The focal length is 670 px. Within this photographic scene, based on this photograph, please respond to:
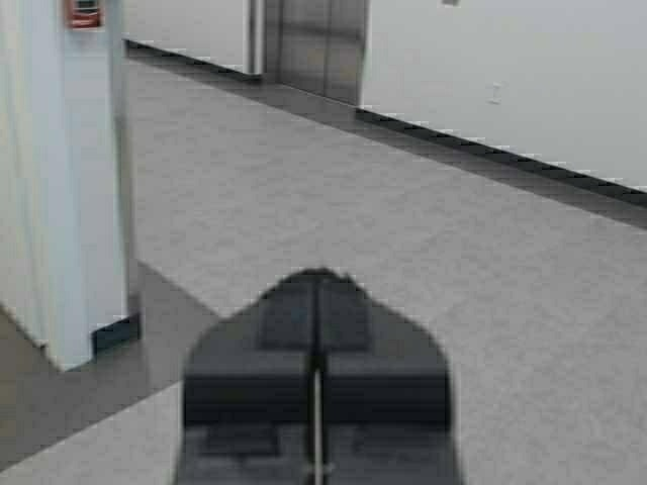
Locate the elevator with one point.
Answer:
(324,45)

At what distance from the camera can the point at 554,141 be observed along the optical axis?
3.47 m

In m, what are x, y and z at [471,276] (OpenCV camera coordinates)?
(0.531, 0.049, 2.462)

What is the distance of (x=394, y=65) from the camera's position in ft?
13.35

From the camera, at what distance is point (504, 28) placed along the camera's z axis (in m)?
3.51

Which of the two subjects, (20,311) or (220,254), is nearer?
(20,311)

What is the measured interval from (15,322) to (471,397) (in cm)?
135.9

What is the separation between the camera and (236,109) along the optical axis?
438.4 centimetres

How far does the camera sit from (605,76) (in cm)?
320.6

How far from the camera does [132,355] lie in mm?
1915

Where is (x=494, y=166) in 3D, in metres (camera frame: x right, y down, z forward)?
(0.912, -0.522, 3.647)

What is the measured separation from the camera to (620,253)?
8.950 ft

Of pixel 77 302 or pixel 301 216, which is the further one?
pixel 301 216

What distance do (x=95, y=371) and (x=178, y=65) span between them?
418.8 cm

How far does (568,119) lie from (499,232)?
0.95 m

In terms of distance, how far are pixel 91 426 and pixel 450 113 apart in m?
2.87

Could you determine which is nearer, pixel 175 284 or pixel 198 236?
pixel 175 284

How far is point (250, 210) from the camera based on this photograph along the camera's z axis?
113.67 inches
